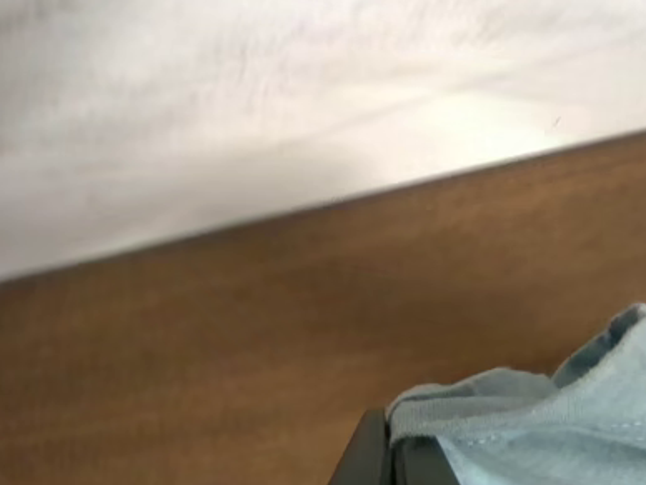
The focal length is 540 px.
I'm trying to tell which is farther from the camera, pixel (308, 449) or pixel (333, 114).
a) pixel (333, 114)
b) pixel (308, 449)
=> b
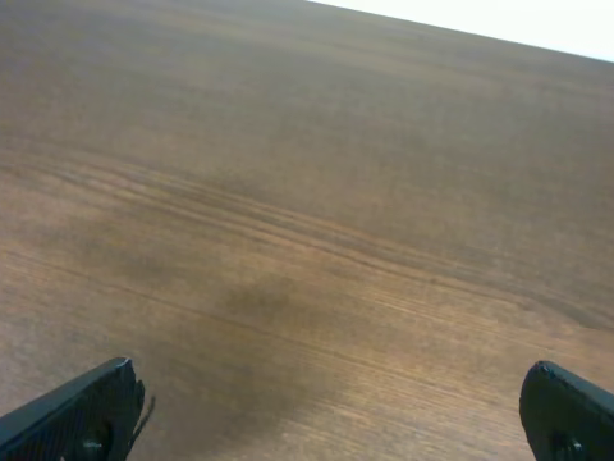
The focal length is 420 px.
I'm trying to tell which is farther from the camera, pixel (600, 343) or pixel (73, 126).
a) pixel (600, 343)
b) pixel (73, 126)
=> b
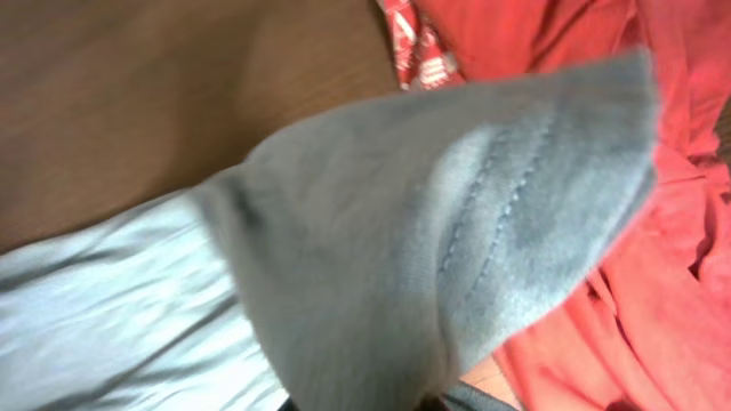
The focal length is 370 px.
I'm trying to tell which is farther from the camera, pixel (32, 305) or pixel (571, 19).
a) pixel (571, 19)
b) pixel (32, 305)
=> b
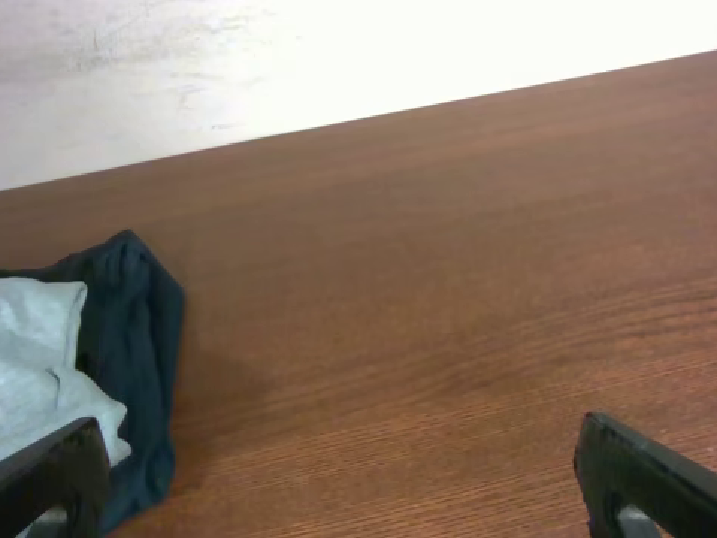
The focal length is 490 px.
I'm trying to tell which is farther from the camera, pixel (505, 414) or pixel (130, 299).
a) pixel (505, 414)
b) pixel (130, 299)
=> b
